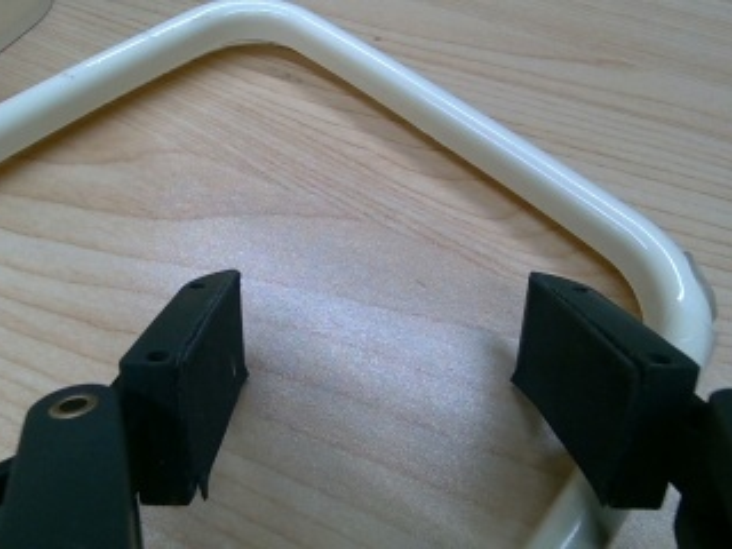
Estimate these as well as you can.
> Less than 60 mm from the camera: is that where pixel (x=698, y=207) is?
No
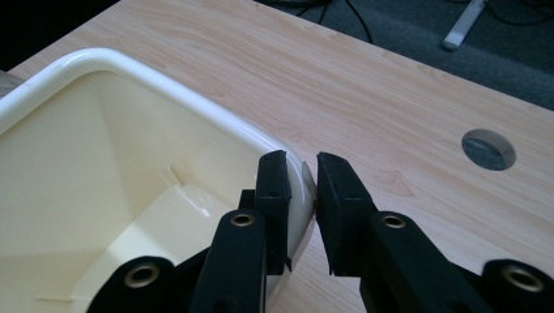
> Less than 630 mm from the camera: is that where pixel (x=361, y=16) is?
No
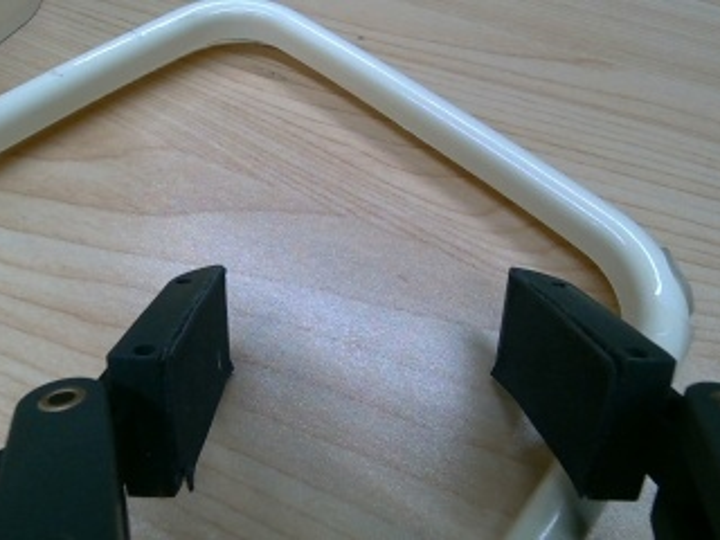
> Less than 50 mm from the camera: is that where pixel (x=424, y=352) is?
No
